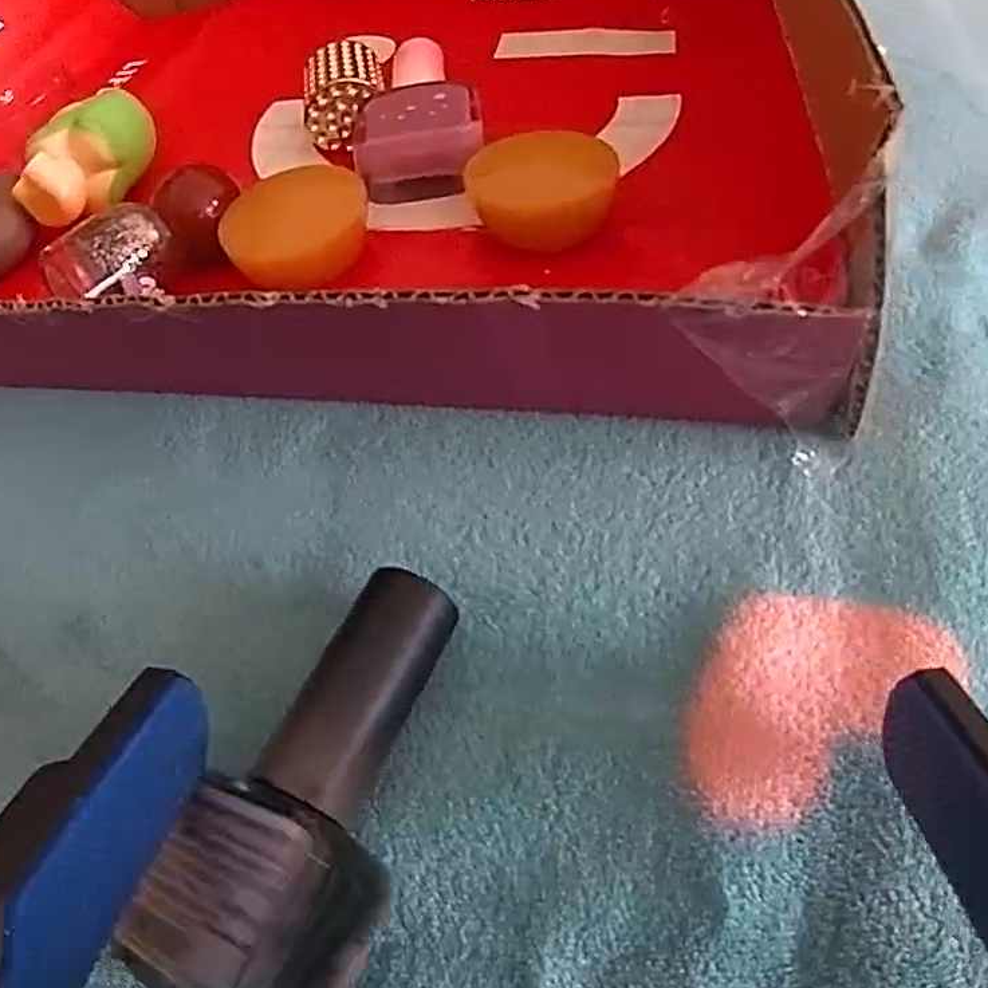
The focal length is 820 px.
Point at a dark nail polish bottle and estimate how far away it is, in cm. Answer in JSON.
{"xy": [254, 917], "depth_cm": 8.7}
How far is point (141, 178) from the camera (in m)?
0.236
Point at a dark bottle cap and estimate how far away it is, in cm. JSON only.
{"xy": [327, 754], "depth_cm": 10.7}
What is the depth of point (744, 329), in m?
0.125
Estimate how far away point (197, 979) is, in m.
0.081
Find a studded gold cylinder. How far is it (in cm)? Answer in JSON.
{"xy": [342, 77], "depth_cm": 22.3}
